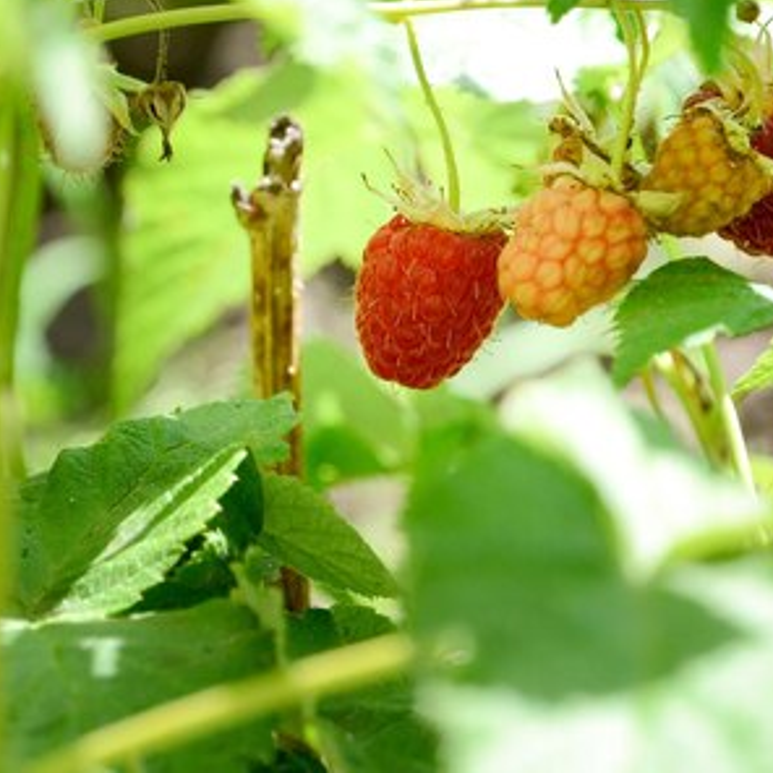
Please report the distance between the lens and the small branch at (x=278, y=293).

About 18.4 inches

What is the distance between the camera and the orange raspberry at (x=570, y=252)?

About 17.1 inches

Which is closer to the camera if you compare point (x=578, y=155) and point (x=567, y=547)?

Point (x=567, y=547)

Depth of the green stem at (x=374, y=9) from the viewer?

About 15.9 inches

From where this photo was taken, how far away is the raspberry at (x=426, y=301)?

About 18.2 inches

